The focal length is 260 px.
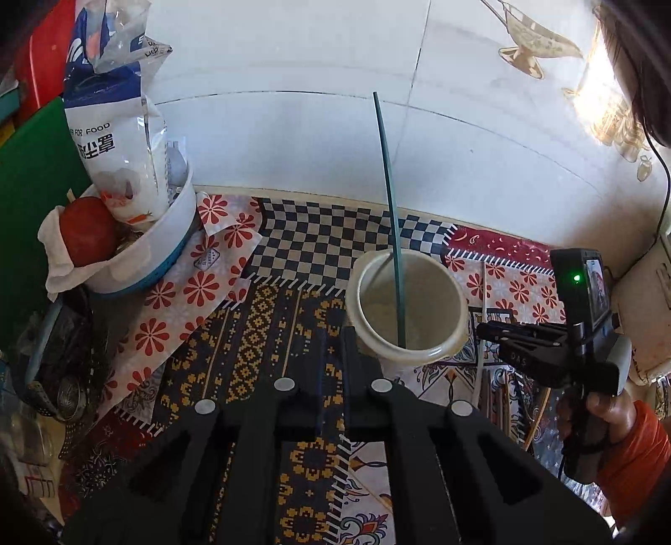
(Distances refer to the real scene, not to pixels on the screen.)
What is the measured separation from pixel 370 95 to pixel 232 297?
246 millimetres

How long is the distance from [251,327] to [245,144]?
0.198m

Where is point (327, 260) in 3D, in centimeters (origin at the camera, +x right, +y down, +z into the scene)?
(-0.9, -1.0, 29.6)

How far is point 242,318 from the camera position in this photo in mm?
248

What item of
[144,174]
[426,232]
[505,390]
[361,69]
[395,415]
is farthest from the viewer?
[426,232]

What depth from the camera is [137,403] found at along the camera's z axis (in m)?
0.177

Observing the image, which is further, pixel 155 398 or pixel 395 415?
pixel 155 398

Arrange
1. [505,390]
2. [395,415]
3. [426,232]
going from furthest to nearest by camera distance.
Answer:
[426,232]
[505,390]
[395,415]

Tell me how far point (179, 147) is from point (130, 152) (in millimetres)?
94

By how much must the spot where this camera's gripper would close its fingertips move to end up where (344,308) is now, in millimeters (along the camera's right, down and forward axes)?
(9, 6, 135)

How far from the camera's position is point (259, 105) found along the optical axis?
8.34 inches

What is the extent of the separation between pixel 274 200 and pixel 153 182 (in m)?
0.150

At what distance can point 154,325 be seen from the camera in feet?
0.671

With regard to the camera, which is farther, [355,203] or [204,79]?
[355,203]

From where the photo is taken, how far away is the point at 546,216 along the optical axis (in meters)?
0.262

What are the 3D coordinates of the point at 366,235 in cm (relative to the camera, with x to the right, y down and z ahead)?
(3.8, -4.2, 31.6)

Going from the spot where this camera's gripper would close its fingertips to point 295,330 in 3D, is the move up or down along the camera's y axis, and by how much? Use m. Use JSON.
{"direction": "down", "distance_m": 0.025}

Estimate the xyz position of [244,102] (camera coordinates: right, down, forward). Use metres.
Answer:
(-0.092, -0.169, 0.209)

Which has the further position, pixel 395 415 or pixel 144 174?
pixel 144 174

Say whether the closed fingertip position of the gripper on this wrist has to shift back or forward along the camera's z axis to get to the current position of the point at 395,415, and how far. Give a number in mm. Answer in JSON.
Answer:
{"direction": "back", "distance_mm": 69}

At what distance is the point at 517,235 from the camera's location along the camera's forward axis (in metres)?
0.300

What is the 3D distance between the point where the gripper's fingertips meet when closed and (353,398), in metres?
0.060

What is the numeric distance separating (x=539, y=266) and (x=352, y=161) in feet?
1.073

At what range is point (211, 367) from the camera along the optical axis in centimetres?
21.4

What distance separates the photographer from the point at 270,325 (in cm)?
24.7

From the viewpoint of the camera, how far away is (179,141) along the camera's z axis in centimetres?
21.5

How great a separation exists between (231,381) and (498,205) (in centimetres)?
35.7
